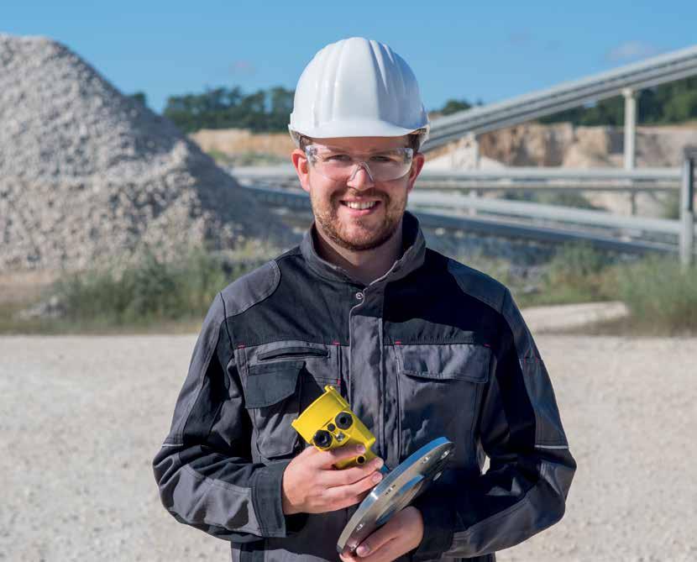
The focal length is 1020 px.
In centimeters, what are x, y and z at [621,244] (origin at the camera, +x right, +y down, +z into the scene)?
(671, -91, 2506)

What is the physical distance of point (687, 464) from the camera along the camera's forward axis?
6.92 m

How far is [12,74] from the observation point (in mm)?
29703

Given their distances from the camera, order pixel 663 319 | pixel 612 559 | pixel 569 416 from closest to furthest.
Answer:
pixel 612 559 < pixel 569 416 < pixel 663 319

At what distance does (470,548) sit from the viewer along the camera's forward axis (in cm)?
209

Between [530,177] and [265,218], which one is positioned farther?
[530,177]

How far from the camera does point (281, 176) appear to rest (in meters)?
36.5

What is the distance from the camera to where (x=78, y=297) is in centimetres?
1536

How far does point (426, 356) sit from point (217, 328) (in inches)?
17.8

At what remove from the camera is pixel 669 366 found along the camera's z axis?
10.0m

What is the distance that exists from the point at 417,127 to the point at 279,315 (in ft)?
1.72

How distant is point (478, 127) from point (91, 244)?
15431 mm

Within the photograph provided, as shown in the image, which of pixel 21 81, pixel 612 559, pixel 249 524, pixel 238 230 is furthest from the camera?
pixel 21 81

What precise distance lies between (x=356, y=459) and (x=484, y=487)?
0.35 metres

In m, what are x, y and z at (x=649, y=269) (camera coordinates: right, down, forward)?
(4.28, -0.17, 14.51)

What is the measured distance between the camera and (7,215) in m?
24.4

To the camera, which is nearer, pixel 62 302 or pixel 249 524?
pixel 249 524

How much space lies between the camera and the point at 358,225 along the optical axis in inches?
86.3

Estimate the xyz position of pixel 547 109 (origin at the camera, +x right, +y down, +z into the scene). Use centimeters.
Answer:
(645, -554, 3303)

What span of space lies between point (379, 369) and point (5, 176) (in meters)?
25.3

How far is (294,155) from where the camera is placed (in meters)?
2.37

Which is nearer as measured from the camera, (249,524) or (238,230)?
(249,524)

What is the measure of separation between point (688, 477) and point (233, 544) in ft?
16.7
